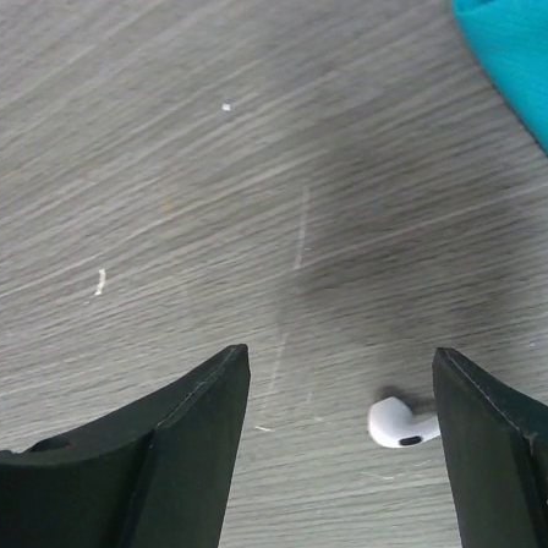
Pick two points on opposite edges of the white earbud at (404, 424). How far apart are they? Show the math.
Physical size ~ 1.5 cm
Edges: (404, 403), (404, 447)
Apparent size = 447 - 403 = 44 px
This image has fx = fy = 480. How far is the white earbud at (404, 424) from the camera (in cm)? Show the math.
Depth = focal length * physical size / apparent size = 480 * 1.5 / 44 = 16.4 cm
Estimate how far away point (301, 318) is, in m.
0.17
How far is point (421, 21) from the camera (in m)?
0.13
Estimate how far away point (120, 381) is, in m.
0.20
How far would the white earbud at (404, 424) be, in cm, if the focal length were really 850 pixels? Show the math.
Depth = focal length * physical size / apparent size = 850 * 1.5 / 44 = 29.0 cm
